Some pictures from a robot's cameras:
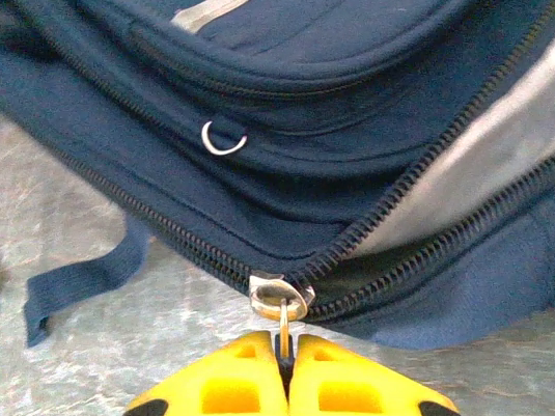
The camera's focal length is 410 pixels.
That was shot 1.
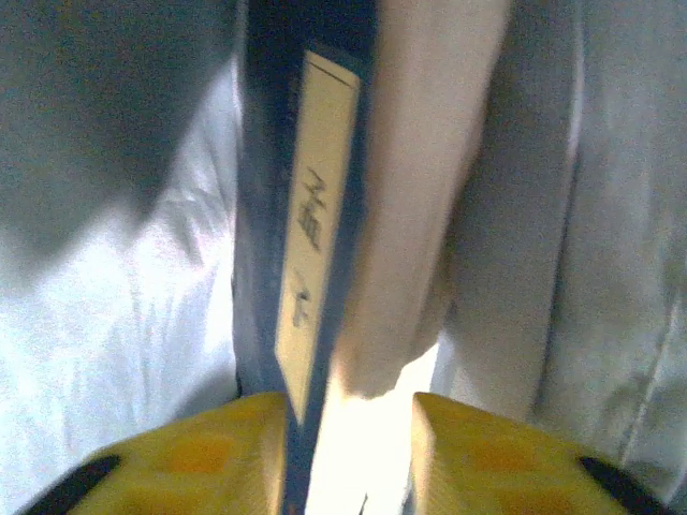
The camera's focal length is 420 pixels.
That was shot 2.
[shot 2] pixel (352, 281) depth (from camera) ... 86 millimetres
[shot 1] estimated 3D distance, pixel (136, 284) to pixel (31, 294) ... 69 millimetres
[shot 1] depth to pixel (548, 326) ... 158 millimetres
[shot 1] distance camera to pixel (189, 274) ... 223 millimetres
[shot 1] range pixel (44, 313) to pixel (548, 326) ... 260 millimetres
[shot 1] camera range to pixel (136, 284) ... 232 millimetres
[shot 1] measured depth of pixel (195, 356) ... 204 millimetres
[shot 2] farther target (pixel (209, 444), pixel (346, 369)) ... Pixel (346, 369)
